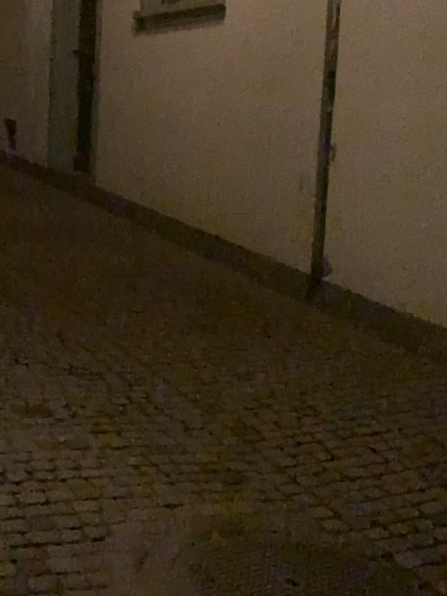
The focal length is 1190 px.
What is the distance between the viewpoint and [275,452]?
483 centimetres

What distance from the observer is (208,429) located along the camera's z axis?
502 cm

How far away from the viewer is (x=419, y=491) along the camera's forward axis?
451 cm

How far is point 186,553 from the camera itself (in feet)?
12.8

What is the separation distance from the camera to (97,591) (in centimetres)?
354
